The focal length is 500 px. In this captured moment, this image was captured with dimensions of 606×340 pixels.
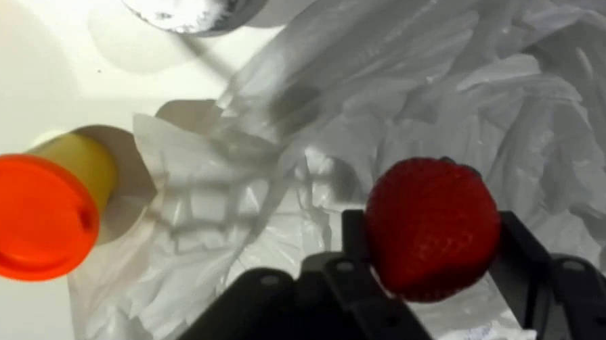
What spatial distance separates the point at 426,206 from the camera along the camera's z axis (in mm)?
141

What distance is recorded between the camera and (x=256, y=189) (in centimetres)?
20.0

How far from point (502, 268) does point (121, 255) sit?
0.151m

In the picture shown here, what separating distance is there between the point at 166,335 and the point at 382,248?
11.6cm

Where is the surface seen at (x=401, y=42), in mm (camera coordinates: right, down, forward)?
(40, -52, 199)

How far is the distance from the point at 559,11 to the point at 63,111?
22.2 centimetres

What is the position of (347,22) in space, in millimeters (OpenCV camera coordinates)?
(17, -57, 192)

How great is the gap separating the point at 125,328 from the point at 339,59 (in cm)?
13.8

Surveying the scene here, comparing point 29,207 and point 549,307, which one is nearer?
point 549,307

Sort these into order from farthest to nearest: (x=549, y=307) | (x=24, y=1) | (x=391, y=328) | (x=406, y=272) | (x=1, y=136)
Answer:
1. (x=1, y=136)
2. (x=24, y=1)
3. (x=406, y=272)
4. (x=549, y=307)
5. (x=391, y=328)

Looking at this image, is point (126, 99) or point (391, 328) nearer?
point (391, 328)

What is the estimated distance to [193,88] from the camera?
22.9 cm

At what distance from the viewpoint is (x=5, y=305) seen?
271 millimetres

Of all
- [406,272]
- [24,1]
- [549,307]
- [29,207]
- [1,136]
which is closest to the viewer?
[549,307]

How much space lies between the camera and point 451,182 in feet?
0.477

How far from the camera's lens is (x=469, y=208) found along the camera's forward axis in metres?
0.141

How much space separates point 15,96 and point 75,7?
0.163 feet

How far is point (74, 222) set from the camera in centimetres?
19.6

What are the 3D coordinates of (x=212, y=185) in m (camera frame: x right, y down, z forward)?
(-0.034, 0.006, 0.192)

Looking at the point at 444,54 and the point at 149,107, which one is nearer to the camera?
the point at 444,54

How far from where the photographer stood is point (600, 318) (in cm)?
9.3

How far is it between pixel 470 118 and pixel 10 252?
0.200 meters

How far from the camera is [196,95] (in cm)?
23.0
